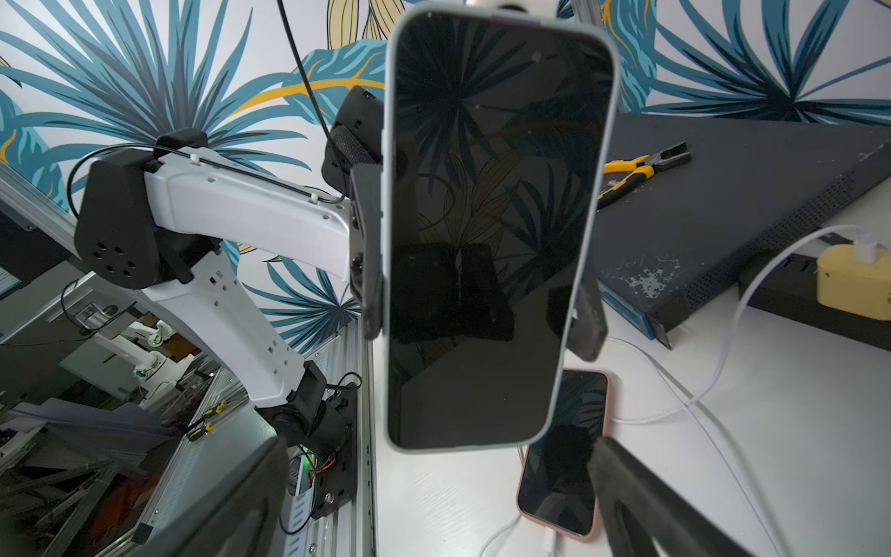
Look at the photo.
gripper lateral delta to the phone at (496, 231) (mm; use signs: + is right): 19
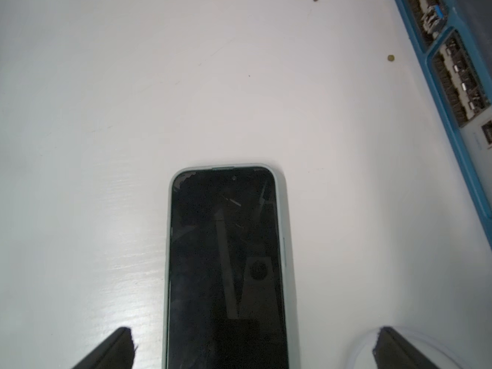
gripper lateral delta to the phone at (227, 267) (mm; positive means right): -17
